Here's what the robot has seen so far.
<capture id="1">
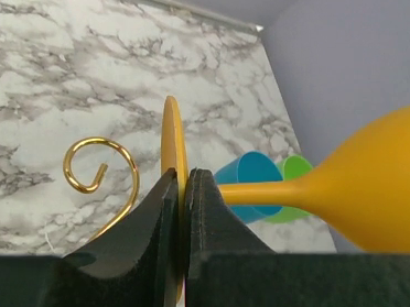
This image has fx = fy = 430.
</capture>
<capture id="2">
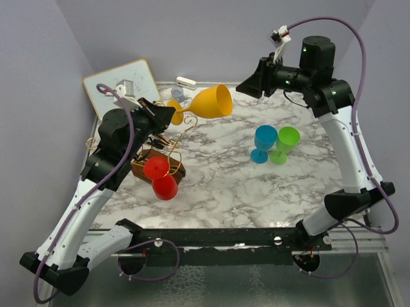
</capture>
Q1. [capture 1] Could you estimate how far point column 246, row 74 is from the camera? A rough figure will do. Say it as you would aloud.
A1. Ninety centimetres

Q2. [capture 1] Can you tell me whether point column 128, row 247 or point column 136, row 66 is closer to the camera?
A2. Point column 128, row 247

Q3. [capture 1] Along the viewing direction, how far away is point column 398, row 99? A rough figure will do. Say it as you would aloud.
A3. Eighty-one centimetres

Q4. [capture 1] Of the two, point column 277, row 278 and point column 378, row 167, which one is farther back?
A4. Point column 378, row 167

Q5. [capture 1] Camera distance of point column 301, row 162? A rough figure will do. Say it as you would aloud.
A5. Sixty centimetres

